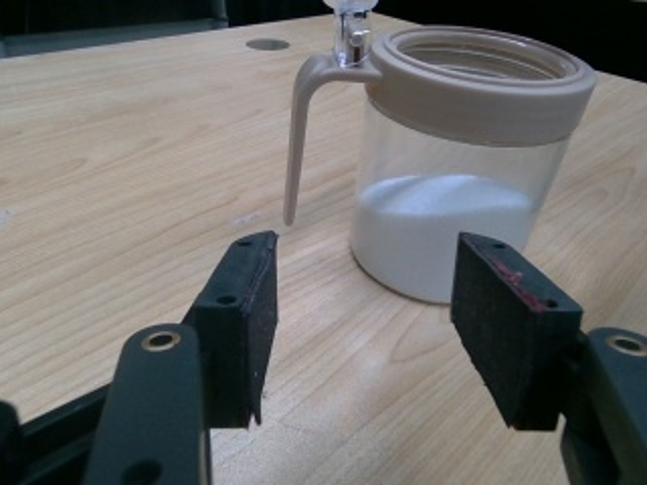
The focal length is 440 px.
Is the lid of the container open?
Yes, it is open.
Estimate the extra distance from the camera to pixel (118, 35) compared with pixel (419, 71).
132.1 cm
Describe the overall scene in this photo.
A clear container with a beige rim and handle stands on a light wood-grain table, partly filled with a white substance. Two dark gripper fingers reach in from the bottom of the view, one on each side. The background beyond the table is dark.
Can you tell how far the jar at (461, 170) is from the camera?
14.9 cm
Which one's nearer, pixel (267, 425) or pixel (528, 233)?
pixel (267, 425)
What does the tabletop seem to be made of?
It seems to be made of light-coloured wood or a wood-look laminate.
